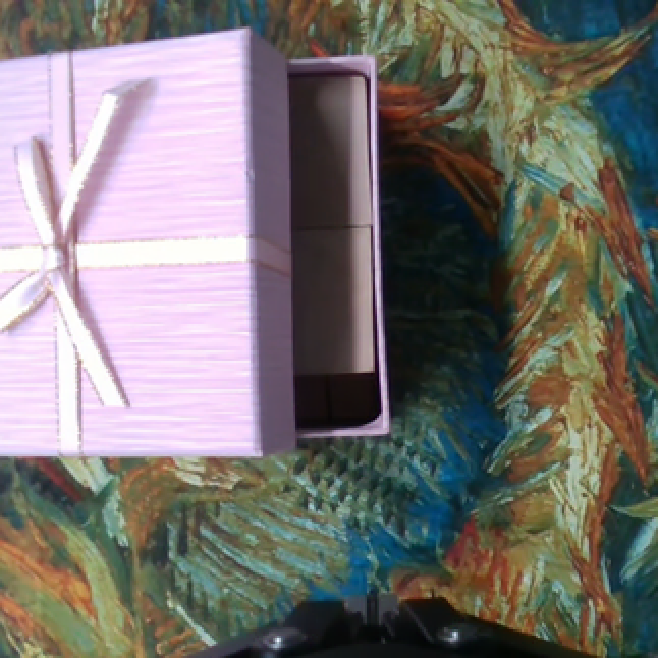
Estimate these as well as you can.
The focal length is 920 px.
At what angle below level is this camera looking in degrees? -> approx. 86 deg
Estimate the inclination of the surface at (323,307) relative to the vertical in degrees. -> approx. 84 deg
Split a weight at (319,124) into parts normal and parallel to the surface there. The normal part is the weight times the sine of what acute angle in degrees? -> approx. 88 deg
